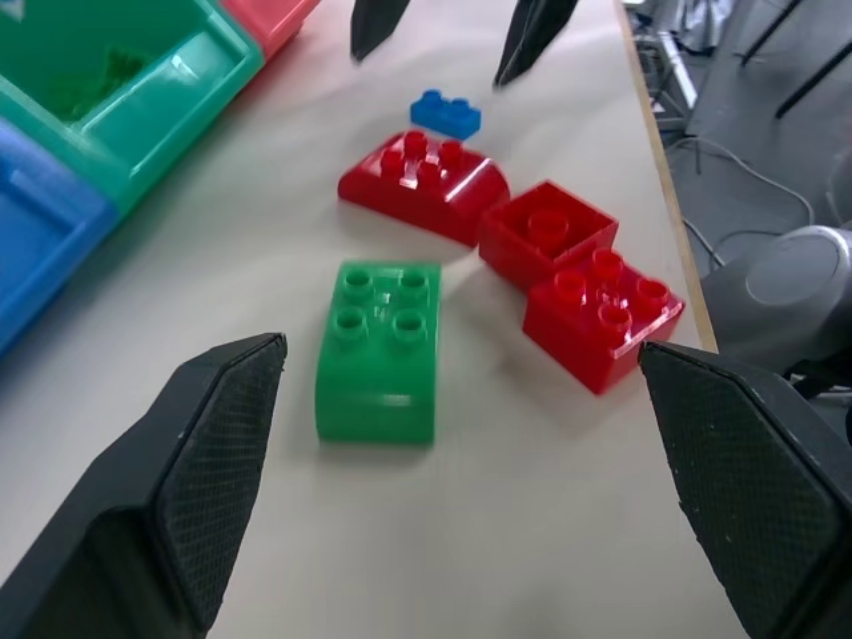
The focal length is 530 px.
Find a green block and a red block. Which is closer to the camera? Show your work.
Green block: pixel (377, 372), depth ≈ 14.0 cm
Red block: pixel (433, 185), depth ≈ 19.8 cm
Comparison: 14.0 < 19.8
Closer to the camera: green block
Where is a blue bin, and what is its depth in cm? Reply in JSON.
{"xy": [55, 218], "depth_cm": 15.9}
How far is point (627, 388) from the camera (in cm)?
15.9
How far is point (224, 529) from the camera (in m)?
0.071
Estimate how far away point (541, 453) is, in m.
0.145
